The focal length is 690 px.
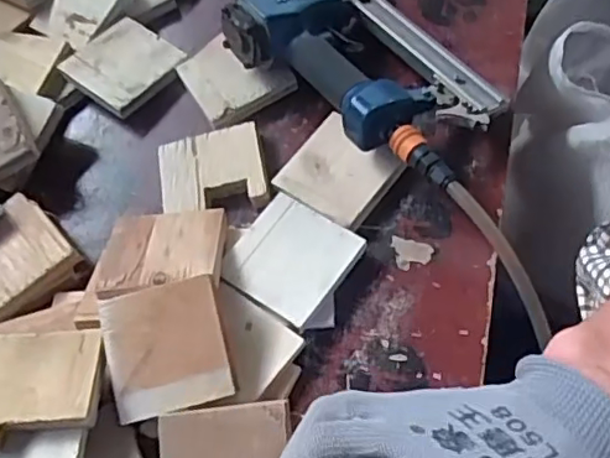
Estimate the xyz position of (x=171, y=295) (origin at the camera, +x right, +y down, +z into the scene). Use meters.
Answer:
(-0.095, 0.048, 0.517)

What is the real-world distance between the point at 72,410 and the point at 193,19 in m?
0.429

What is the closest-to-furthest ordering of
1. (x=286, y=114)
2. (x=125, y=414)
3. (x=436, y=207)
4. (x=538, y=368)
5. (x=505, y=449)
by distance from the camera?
(x=505, y=449) → (x=538, y=368) → (x=125, y=414) → (x=436, y=207) → (x=286, y=114)

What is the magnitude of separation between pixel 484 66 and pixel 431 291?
0.760 ft

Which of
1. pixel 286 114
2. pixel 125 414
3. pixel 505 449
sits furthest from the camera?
pixel 286 114

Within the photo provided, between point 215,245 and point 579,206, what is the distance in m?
0.571

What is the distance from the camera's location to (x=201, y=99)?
0.673m

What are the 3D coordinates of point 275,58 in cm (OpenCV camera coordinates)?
(-2.5, -15.1, 62.0)

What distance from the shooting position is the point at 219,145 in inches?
24.87

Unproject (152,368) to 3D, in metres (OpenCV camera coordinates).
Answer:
(-0.106, 0.099, 0.513)

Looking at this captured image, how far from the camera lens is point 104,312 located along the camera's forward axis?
53.0cm

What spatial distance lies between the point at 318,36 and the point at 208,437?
0.351 metres

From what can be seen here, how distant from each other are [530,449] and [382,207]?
369 millimetres

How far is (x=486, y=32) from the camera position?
66.2 centimetres

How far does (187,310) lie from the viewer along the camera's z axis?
0.513 metres

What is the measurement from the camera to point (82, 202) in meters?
0.665

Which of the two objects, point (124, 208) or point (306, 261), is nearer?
point (306, 261)

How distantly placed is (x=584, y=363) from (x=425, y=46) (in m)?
0.422

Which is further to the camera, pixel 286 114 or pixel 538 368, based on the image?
pixel 286 114

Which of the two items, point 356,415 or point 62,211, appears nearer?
point 356,415

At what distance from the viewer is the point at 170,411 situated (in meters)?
0.511

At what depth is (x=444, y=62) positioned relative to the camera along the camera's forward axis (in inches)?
24.38

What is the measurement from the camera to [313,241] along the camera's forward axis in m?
0.570
